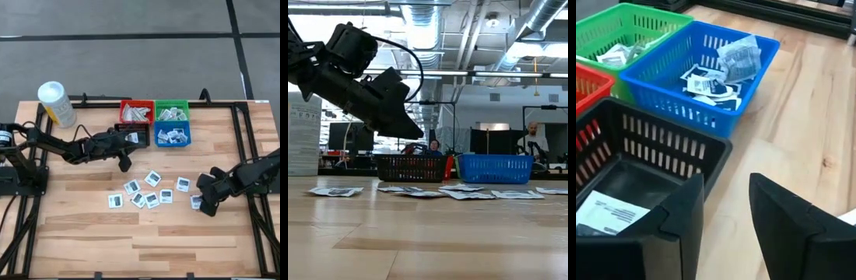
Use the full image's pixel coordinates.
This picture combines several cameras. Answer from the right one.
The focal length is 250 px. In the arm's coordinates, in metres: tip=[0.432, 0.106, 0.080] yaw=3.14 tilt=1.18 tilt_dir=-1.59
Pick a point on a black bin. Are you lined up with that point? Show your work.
Black bin: pixel (588, 187)
Spot straight below the gripper: (717, 266)
Offset right in the picture: about -0.101 m
Offset up in the picture: about 0.055 m
Picture right, in the arm's axes = (cos(yaw), sin(yaw)) = (cos(3.14), sin(3.14)) = (-1.000, 0.002)
Picture up, in the arm's axes = (-sin(yaw), cos(yaw)) = (-0.002, -1.000)
Move = offset right * picture right + offset up * picture up = -0.101 * (-1.000, 0.002) + 0.055 * (-0.002, -1.000) = (0.101, -0.055) m
New position = tip + move = (0.432, 0.106) + (0.101, -0.055) = (0.533, 0.051) m
Distance to move = sqrt(0.101^2 + (-0.055)^2) = 0.115 m
Lined up (within 0.02 m)? 0.115 >= 0.02, so no
